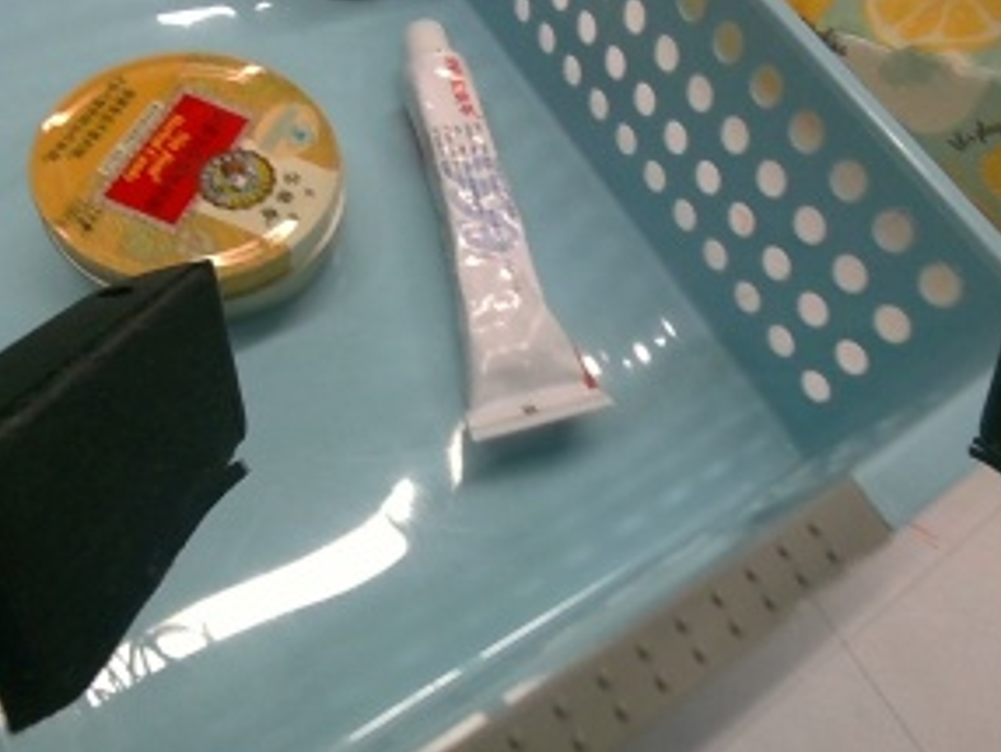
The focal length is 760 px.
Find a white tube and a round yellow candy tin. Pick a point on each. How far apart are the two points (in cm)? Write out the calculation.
White tube: at (530, 386), depth ≈ 18.8 cm
Round yellow candy tin: at (187, 162), depth ≈ 18.5 cm
Gap across the image ≈ 10.0 cm
Depth gap = 18.8 - 18.5 = 0.3 cm
Straight-line distance = √(gap across the image² + depth gap²) = √(10.0² + 0.3²) = 10.0 cm
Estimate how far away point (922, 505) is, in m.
0.119
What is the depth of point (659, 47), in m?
0.199
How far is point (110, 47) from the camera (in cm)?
22.7
